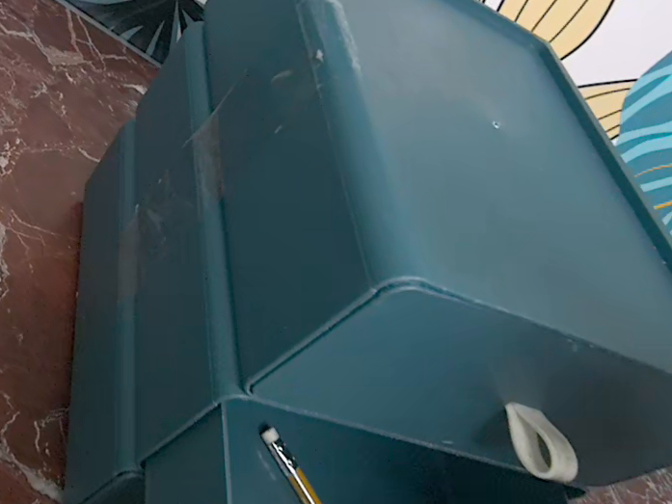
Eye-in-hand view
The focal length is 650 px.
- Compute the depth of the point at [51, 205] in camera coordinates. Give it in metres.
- I'd estimate 0.394 metres.
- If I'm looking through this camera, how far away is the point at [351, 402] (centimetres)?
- Its depth is about 23.4 centimetres.
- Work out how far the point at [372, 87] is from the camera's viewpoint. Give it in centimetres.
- The point at [372, 87] sits about 23.5 centimetres away.
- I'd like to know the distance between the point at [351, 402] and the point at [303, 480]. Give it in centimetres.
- About 10.1 centimetres, straight-line.
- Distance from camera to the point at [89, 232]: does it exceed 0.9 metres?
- No.
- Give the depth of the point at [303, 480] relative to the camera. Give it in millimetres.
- Estimated at 318 millimetres.
